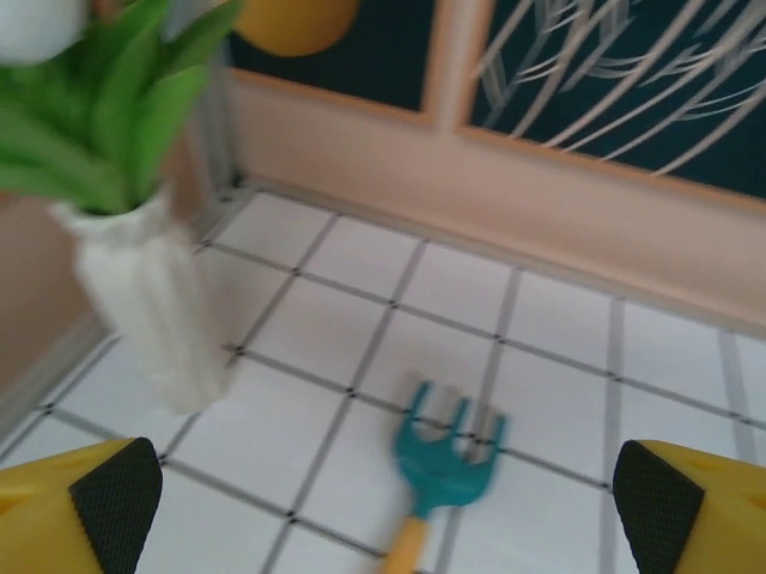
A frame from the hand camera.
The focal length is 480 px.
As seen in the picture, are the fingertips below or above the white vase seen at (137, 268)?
below

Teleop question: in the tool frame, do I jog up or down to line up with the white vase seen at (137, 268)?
down

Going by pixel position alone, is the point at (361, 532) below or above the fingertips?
below

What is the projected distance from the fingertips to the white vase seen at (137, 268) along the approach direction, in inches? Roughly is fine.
roughly 6 inches

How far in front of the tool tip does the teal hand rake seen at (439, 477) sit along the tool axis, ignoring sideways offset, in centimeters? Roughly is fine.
roughly 15 centimeters

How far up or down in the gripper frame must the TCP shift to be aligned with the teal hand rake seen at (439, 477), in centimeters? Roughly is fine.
down 17 centimeters

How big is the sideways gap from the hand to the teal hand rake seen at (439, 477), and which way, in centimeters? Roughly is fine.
right 4 centimeters

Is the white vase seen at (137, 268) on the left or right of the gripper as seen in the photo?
left

